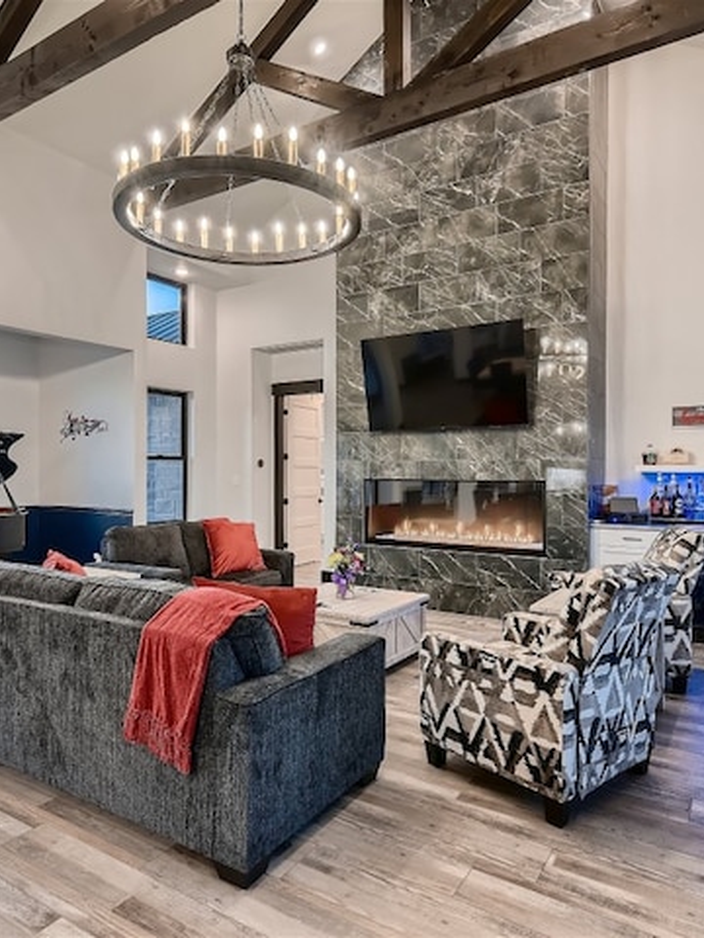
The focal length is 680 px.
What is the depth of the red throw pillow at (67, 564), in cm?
373.6
